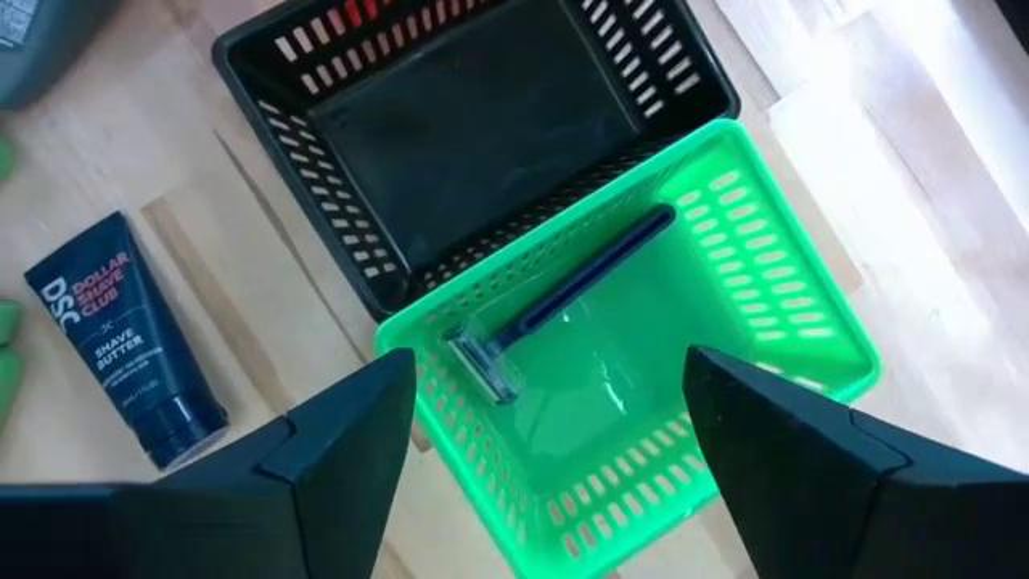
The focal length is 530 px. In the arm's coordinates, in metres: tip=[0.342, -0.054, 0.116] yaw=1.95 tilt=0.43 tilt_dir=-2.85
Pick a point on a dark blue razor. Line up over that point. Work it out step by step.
Dark blue razor: at (553, 298)
Going straight down, the gripper lands at: (524, 351)
Gap right in the image ≈ 0.012 m
Gap up in the image ≈ 0.023 m
Image right, in the arm's axes = (cos(yaw), sin(yaw)) = (cos(1.95), sin(1.95)) = (-0.370, 0.929)
Image up, in the arm's axes = (-sin(yaw), cos(yaw)) = (-0.929, -0.370)
Move = gap right · image right + gap up · image up = 0.012 · (-0.370, 0.929) + 0.023 · (-0.929, -0.370) = (-0.026, 0.003) m
Target = tip + move = (0.342, -0.054) + (-0.026, 0.003) = (0.316, -0.051) m
Length of the move = √((-0.026)² + 0.003²) = 0.026 m
Lined up to begin with (within 0.02 m)? 0.026 ≥ 0.02, so no
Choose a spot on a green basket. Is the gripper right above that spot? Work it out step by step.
Green basket: at (790, 290)
Going straight down, the gripper lands at: (524, 351)
Gap right in the image ≈ 0.105 m
Gap up in the image ≈ 0.026 m
Image right, in the arm's axes = (cos(yaw), sin(yaw)) = (cos(1.95), sin(1.95)) = (-0.370, 0.929)
Image up, in the arm's axes = (-sin(yaw), cos(yaw)) = (-0.929, -0.370)
Move = gap right · image right + gap up · image up = 0.105 · (-0.370, 0.929) + 0.026 · (-0.929, -0.370) = (-0.063, 0.088) m
Target = tip + move = (0.342, -0.054) + (-0.063, 0.088) = (0.279, 0.034) m
Length of the move = √((-0.063)² + 0.088²) = 0.108 m
Lined up (within 0.02 m)? 0.108 ≥ 0.02, so no
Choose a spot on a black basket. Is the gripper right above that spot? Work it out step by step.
Black basket: at (275, 97)
Going straight down, the gripper lands at: (524, 351)
Gap right in the image ≈ -0.098 m
Gap up in the image ≈ 0.097 m
Image right, in the arm's axes = (cos(yaw), sin(yaw)) = (cos(1.95), sin(1.95)) = (-0.370, 0.929)
Image up, in the arm's axes = (-sin(yaw), cos(yaw)) = (-0.929, -0.370)
Move = gap right · image right + gap up · image up = -0.098 · (-0.370, 0.929) + 0.097 · (-0.929, -0.370) = (-0.054, -0.127) m
Target = tip + move = (0.342, -0.054) + (-0.054, -0.127) = (0.288, -0.181) m
Length of the move = √((-0.054)² + (-0.127)²) = 0.138 m
Lined up (within 0.02 m)? 0.138 ≥ 0.02, so no
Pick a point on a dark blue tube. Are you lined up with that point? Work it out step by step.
Dark blue tube: at (119, 336)
Going straight down, the gripper lands at: (524, 351)
Gap right in the image ≈ -0.163 m
Gap up in the image ≈ 0.005 m
Image right, in the arm's axes = (cos(yaw), sin(yaw)) = (cos(1.95), sin(1.95)) = (-0.370, 0.929)
Image up, in the arm's axes = (-sin(yaw), cos(yaw)) = (-0.929, -0.370)
Move = gap right · image right + gap up · image up = -0.163 · (-0.370, 0.929) + 0.005 · (-0.929, -0.370) = (0.056, -0.153) m
Target = tip + move = (0.342, -0.054) + (0.056, -0.153) = (0.398, -0.207) m
Length of the move = √(0.056² + (-0.153)²) = 0.163 m
Lined up (within 0.02 m)? 0.163 ≥ 0.02, so no
